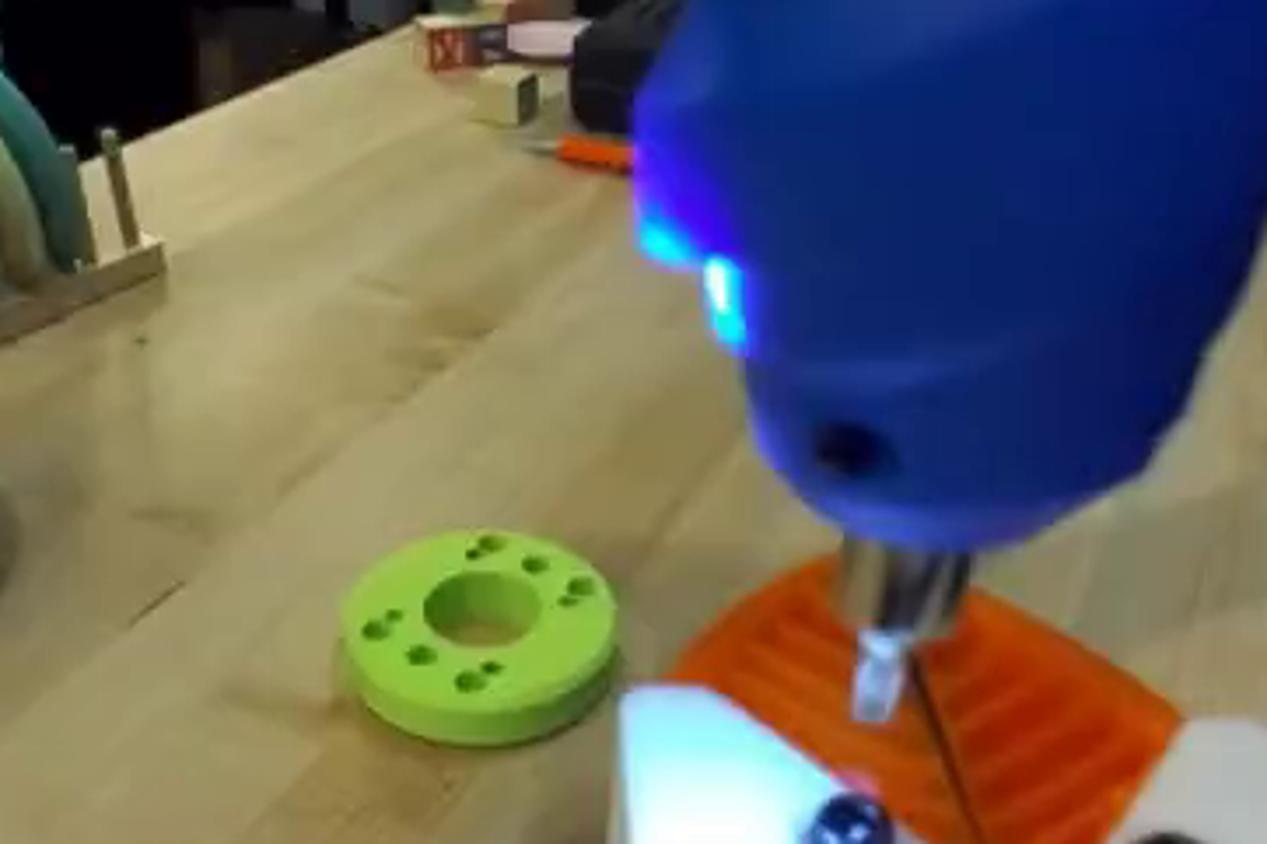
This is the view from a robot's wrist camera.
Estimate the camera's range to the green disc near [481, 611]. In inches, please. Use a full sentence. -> Relative to the camera, the green disc near [481, 611] sits at a depth of 16.9 in.
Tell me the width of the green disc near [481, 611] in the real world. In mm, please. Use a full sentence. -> To grasp the green disc near [481, 611], the gripper must open about 86 mm.
